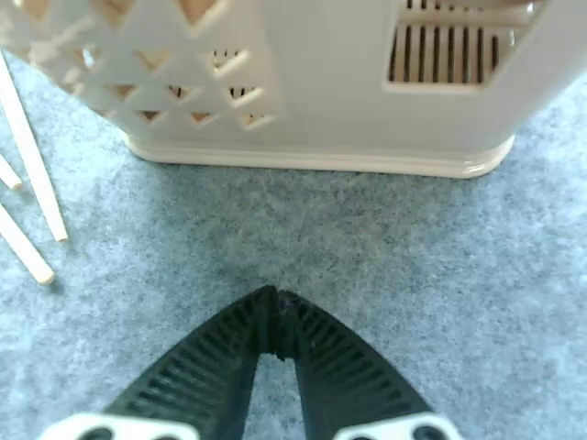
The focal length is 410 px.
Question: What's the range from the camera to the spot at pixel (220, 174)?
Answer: Approx. 154 millimetres.

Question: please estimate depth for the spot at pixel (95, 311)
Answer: Approx. 147 millimetres.

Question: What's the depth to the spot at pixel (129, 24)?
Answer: Approx. 80 millimetres.

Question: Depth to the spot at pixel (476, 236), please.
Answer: Approx. 141 millimetres.

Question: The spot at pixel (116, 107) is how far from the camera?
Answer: Approx. 120 millimetres.

